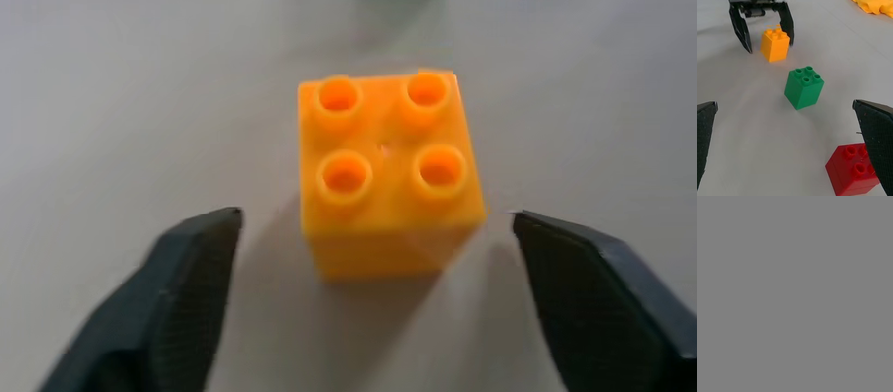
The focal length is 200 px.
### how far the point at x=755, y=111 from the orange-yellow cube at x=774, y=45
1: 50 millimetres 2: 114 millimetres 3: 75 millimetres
2

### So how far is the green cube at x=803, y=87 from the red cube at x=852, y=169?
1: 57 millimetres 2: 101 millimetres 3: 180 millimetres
2

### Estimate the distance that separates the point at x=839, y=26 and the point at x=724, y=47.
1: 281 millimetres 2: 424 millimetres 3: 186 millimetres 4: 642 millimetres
1

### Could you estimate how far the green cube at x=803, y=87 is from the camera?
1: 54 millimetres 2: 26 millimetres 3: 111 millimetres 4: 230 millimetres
4

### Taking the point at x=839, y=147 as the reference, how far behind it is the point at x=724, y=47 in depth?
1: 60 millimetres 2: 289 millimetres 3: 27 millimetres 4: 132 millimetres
4

